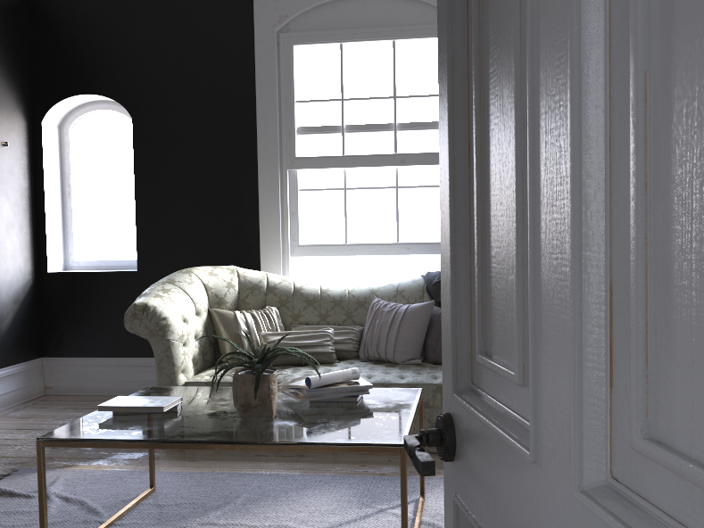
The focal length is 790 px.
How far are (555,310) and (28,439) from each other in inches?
208

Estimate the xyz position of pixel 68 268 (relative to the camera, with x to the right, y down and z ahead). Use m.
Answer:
(-2.60, 0.04, 7.28)

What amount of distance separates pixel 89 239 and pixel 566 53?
701 centimetres

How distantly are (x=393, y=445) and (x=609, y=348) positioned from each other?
223 centimetres

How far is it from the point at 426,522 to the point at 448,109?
9.09 feet

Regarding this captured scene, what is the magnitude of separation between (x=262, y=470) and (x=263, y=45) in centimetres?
356

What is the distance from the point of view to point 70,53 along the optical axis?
271 inches

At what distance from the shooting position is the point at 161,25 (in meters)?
6.75

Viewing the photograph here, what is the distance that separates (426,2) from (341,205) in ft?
5.73

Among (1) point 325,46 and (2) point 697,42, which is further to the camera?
(1) point 325,46

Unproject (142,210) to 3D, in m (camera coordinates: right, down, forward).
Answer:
(-1.80, -0.46, 6.83)

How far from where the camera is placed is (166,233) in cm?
681

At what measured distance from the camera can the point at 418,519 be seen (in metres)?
3.59

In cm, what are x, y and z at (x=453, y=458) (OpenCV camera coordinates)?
(16, 31, 126)

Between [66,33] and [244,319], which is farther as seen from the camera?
[66,33]

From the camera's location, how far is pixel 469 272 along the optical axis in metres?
1.21

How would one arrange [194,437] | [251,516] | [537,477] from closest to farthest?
[537,477]
[194,437]
[251,516]

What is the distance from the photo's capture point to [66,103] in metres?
7.02

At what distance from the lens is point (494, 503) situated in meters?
1.04

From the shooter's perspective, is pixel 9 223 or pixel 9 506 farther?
pixel 9 223

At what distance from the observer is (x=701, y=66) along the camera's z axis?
0.57 metres

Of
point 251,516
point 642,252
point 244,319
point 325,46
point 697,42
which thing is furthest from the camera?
point 325,46

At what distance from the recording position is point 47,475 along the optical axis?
4490 mm
